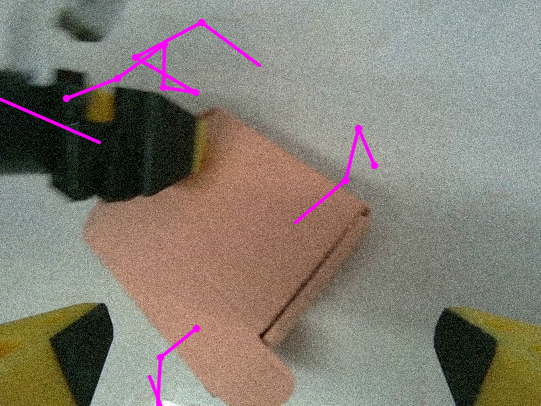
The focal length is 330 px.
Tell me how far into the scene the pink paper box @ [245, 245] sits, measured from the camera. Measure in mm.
206 mm.
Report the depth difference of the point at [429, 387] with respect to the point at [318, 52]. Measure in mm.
-106 mm.
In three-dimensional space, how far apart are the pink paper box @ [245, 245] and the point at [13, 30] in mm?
482 mm.
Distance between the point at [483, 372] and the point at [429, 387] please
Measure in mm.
152 mm.
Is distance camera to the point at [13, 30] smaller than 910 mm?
Yep.
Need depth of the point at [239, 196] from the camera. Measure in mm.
218 mm.
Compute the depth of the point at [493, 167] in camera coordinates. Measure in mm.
232 mm.
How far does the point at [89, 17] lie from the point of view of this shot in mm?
183 mm.
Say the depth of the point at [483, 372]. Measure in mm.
74 mm.
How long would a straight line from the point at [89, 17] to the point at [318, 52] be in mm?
193 mm.
